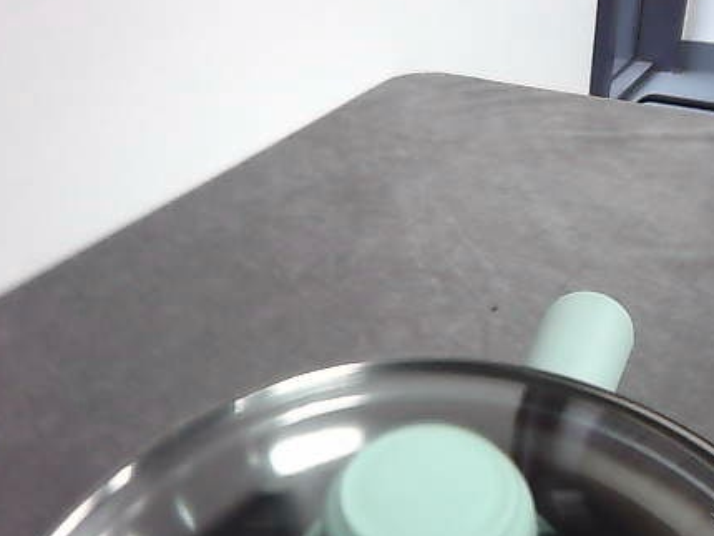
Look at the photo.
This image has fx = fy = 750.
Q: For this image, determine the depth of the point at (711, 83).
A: 291.0 cm
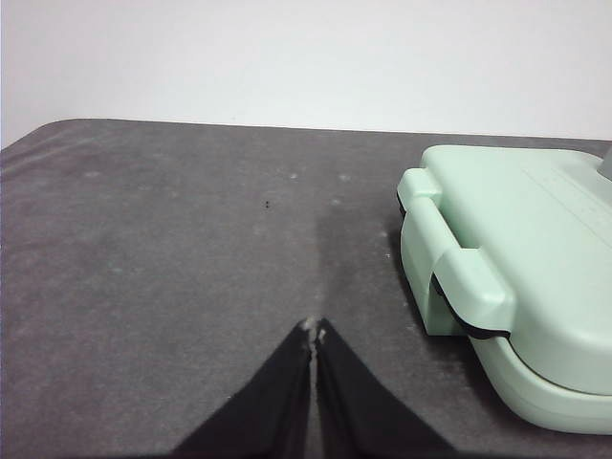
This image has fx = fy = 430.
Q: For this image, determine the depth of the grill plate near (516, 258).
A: 24.0 cm
